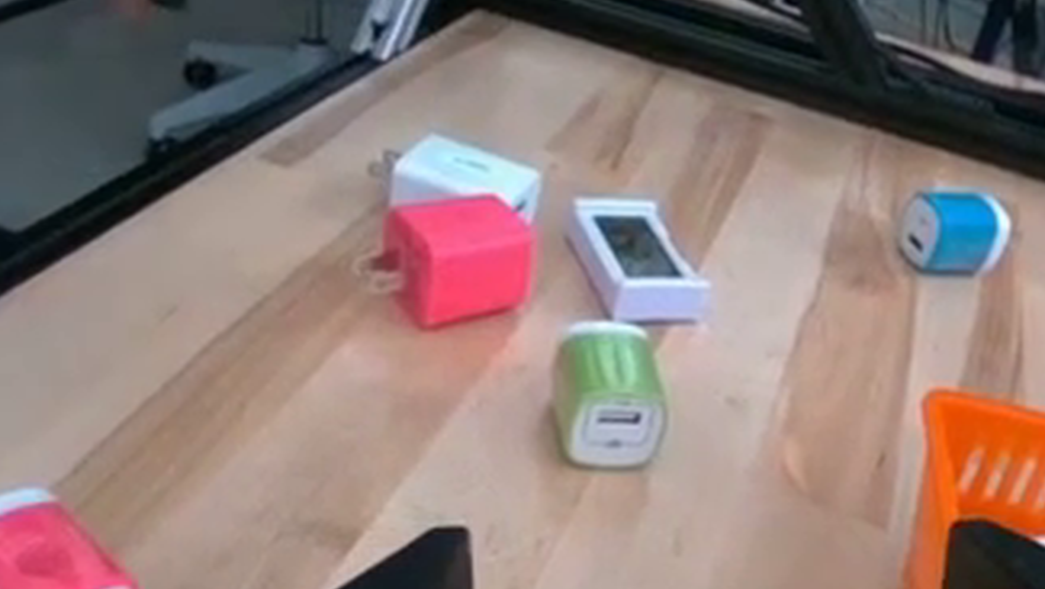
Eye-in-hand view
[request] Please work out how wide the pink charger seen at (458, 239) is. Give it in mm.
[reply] 45 millimeters
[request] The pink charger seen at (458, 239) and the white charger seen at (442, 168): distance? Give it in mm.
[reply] 62 millimeters
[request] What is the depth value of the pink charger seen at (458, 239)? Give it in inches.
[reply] 13.2 inches
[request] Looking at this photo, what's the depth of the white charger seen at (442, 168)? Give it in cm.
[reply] 38.5 centimeters
